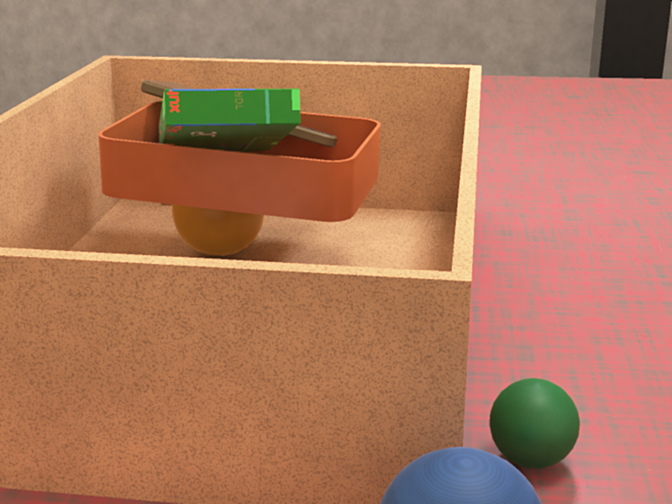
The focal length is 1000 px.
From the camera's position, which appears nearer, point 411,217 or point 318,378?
point 318,378

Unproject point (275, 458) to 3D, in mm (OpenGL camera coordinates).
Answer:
(-27, -91, -441)

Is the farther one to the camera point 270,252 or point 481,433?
point 270,252

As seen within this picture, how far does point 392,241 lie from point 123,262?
354mm

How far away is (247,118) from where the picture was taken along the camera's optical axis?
0.557 m

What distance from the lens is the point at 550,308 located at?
0.644 metres

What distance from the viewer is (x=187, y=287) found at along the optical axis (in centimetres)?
41.4

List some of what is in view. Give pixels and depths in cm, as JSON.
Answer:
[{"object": "tray", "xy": [244, 170], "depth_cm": 58.9}, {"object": "ball", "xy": [534, 422], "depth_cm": 45.9}, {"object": "box", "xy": [228, 118], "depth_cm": 55.5}]

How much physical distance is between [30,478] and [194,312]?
0.409 feet

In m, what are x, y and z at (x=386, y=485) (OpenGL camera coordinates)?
(0.022, -0.103, -0.438)

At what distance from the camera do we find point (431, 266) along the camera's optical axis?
2.294ft

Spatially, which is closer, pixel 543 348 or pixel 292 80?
pixel 543 348

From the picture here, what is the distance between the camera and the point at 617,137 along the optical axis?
3.293ft

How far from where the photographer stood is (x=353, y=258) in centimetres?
71.4

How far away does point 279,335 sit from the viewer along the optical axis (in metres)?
0.417

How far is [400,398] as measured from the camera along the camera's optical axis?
420 mm

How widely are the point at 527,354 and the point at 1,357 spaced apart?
30.0 cm

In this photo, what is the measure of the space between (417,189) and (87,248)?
0.852ft
